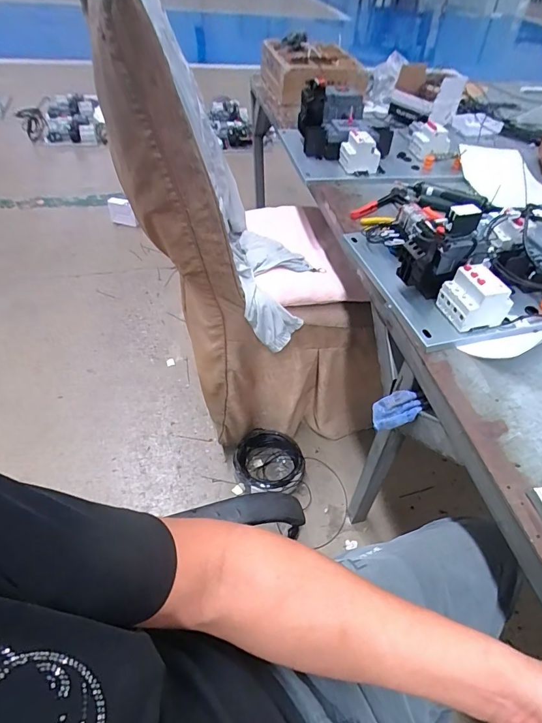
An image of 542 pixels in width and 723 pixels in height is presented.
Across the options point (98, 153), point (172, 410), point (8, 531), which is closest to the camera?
point (8, 531)

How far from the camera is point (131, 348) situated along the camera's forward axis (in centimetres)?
146.0

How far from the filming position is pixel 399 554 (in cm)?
48.1

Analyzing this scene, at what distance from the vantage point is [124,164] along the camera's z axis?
0.654 metres

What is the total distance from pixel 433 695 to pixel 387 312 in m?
0.519

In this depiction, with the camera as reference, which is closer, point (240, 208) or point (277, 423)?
point (240, 208)

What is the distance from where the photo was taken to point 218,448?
1.165 meters

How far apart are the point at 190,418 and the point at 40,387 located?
1.694 ft

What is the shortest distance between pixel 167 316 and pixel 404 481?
1.005 meters

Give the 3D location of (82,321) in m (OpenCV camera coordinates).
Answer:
(-0.685, -0.136, 1.521)

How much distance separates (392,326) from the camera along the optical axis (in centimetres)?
65.6

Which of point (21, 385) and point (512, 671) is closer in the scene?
point (512, 671)

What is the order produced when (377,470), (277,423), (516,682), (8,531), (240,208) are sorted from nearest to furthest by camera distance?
(8,531)
(516,682)
(377,470)
(240,208)
(277,423)

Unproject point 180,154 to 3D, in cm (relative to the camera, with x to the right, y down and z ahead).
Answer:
(-13.2, -30.4, 63.9)

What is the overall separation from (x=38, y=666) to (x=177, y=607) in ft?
0.378

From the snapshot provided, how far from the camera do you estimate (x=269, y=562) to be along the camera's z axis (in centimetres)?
29.8

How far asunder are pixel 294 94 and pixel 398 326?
1187mm

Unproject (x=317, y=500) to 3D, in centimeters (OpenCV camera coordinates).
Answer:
(13.0, 38.8, 105.2)

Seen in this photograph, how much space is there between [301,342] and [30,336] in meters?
1.032

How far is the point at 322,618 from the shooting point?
0.917 feet

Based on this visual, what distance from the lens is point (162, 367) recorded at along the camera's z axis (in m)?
1.384

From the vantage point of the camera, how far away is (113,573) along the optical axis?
236 millimetres

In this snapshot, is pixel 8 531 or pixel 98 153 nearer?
pixel 8 531
